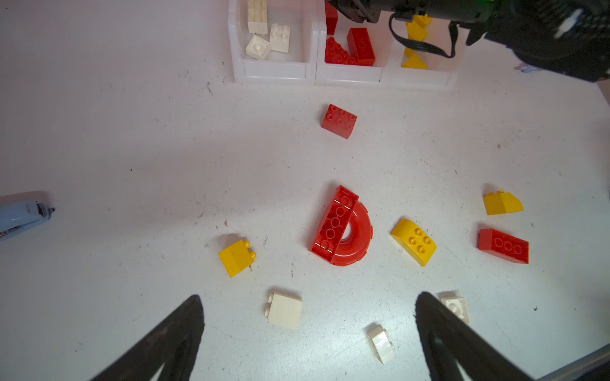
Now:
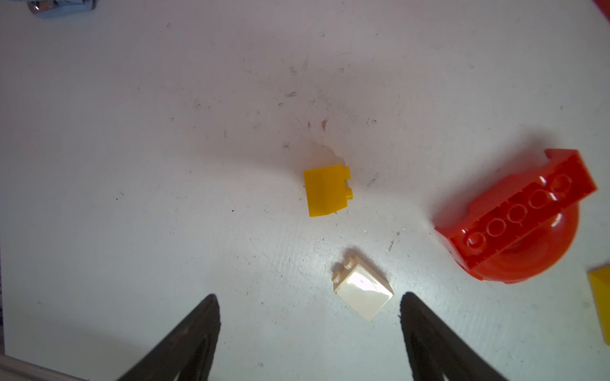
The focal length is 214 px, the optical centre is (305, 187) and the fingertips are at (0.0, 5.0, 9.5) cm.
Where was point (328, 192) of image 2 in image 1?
[238, 258]
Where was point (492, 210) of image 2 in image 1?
[323, 226]
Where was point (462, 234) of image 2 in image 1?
[316, 245]
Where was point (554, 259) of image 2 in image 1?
[370, 235]
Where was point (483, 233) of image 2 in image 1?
[327, 239]
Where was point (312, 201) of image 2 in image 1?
[229, 268]
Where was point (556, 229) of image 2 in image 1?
[359, 221]
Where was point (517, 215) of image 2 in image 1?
[336, 223]
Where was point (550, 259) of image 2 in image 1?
[368, 237]
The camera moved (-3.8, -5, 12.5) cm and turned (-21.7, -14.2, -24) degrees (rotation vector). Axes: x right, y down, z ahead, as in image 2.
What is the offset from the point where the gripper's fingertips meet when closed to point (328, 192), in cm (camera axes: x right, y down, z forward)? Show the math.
In image 1: (238, 258)
Lens distortion: small
Without the rotation = (238, 258) rotated by (21.7, 14.2, 24) degrees = (289, 155)
Shift in x = 289 - 328 = -39 px
Pixels from centre = 289 - 305 = -16 px
Depth = (focal length × move right - pixels from centre × move ahead) / shift = (214 × (-3.8) - (-16) × 12.5) / (-39) = (-813.2 - (-200)) / (-39) = -613.2 / (-39) = 15.7 cm
Right of the camera = (x - centre x) × depth / focal length = (328 - 305) × 15.7 / 214 = 1.7 cm
Down from the camera = (y - centre y) × depth / focal length = (192 - 187) × 15.7 / 214 = 0.4 cm
From the fingertips = (right, down, depth) - fingertips = (1.7, 0.4, 15.7) - (0.0, 5.0, 9.5) = (1.7, -4.6, 6.2) cm
If I closed now, would that point be between the fingertips? no
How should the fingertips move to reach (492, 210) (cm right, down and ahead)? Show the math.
In image 1: (323, 226)
Lens distortion: small
Without the rotation = (323, 226) rotated by (21.7, 14.2, 24) degrees = (376, 162)
Shift in x = 376 - 492 = -116 px
Pixels from centre = 376 - 305 = 71 px
Depth = (focal length × move right - pixels from centre × move ahead) / shift = (214 × (-3.8) - 71 × 12.5) / (-116) = (-813.2 - 887.5) / (-116) = -1700.7 / (-116) = 14.7 cm
Right of the camera = (x - centre x) × depth / focal length = (492 - 305) × 14.7 / 214 = 12.8 cm
Down from the camera = (y - centre y) × depth / focal length = (210 - 187) × 14.7 / 214 = 1.6 cm
From the fingertips = (right, down, depth) - fingertips = (12.8, 1.6, 14.7) - (0.0, 5.0, 9.5) = (12.8, -3.4, 5.2) cm
If I closed now, would that point be between the fingertips? no
